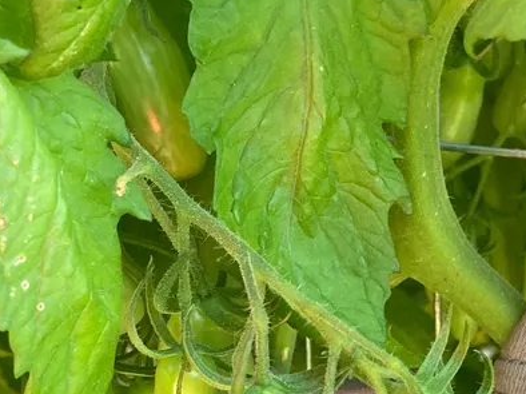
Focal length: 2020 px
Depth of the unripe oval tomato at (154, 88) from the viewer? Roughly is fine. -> Approx. 591 millimeters
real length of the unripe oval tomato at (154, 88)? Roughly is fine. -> Approx. 53 millimeters
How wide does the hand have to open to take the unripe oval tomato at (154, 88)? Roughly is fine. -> Approx. 23 millimeters
